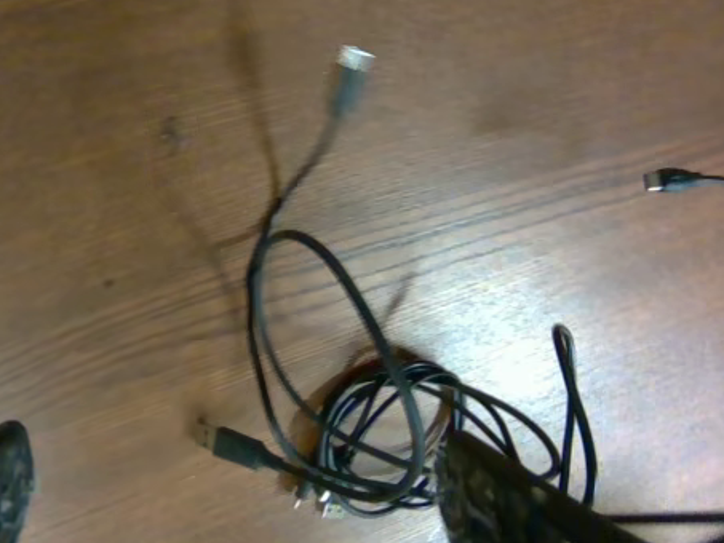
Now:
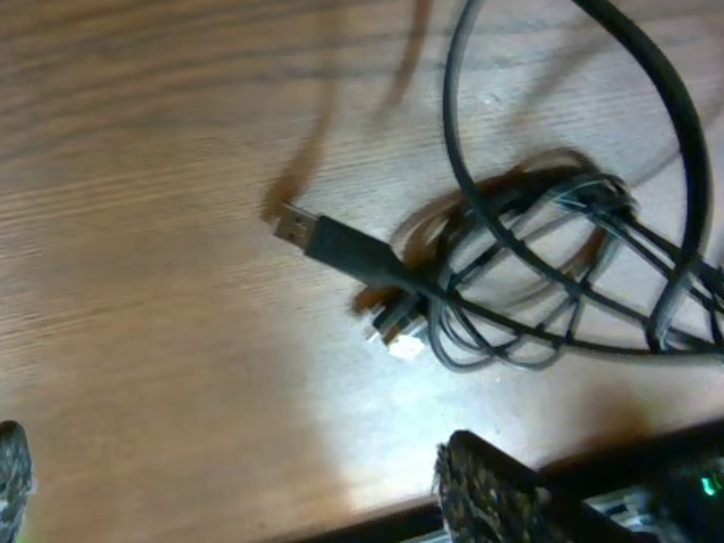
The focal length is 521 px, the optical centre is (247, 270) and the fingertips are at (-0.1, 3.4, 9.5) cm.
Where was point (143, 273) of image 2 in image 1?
[118, 478]
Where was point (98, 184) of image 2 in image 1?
[82, 422]
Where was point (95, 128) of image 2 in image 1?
[76, 389]
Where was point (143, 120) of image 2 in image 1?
[104, 380]
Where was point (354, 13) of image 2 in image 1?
[206, 305]
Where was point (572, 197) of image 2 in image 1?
[399, 376]
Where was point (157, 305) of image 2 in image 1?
[134, 501]
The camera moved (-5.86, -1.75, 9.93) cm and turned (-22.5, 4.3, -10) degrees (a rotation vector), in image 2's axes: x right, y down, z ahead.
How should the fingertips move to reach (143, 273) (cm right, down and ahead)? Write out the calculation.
Same point in image 1: (118, 478)
Lens distortion: small
With the camera's turn undone = (118, 478) rotated by (22.5, -4.3, 10) degrees = (70, 239)
Shift in x = 70 - 143 = -73 px
Pixels from centre = 70 - 247 = -177 px
Depth = (focal length * move right - pixels from centre * move ahead) / shift = (521 * (-5.86) - (-177) * 9.93) / (-73) = (-3053.06 - (-1757.61)) / (-73) = -1295.45 / (-73) = 17.7 cm
Right of the camera = (x - centre x) * depth / focal length = (143 - 247) * 17.7 / 521 = -3.5 cm
Down from the camera = (y - centre y) * depth / focal length = (273 - 270) * 17.7 / 521 = 0.1 cm
Offset = (right, down, depth) - fingertips = (-3.5, 0.1, 17.7) - (-0.1, 3.4, 9.5) = (-3.4, -3.3, 8.2) cm
Is that point where the fingertips would close? no
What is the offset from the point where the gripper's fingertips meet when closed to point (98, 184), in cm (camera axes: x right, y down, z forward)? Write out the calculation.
Same point in image 1: (82, 422)
Lens distortion: small
With the camera's turn undone = (82, 422) rotated by (22.5, -4.3, 10) degrees = (36, 181)
Shift in x = 36 - 98 = -62 px
Pixels from centre = 36 - 247 = -211 px
Depth = (focal length * move right - pixels from centre * move ahead) / shift = (521 * (-5.86) - (-211) * 9.93) / (-62) = (-3053.06 - (-2095.23)) / (-62) = -957.83 / (-62) = 15.4 cm
Right of the camera = (x - centre x) * depth / focal length = (98 - 247) * 15.4 / 521 = -4.4 cm
Down from the camera = (y - centre y) * depth / focal length = (184 - 270) * 15.4 / 521 = -2.5 cm
Offset = (right, down, depth) - fingertips = (-4.4, -2.5, 15.4) - (-0.1, 3.4, 9.5) = (-4.3, -5.9, 5.9) cm
Is that point where the fingertips would close? no
